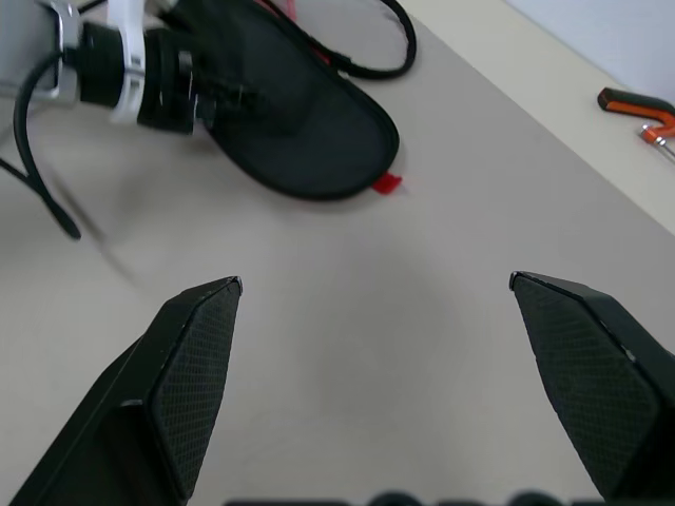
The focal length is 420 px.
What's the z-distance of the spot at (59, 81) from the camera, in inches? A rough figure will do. roughly 10 inches
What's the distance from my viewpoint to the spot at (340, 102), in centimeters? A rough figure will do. roughly 38 centimeters
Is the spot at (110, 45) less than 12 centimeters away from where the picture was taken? no
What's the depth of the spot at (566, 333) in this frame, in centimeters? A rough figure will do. roughly 8 centimeters
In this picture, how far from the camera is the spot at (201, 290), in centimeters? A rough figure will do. roughly 9 centimeters
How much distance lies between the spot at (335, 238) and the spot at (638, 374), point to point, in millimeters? roughly 247 millimeters
